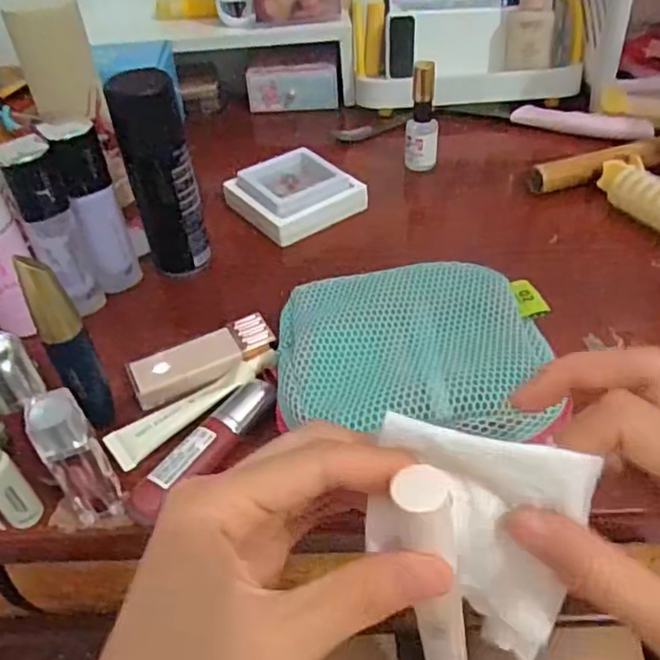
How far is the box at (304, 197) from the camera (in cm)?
52.7
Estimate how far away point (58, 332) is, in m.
0.319
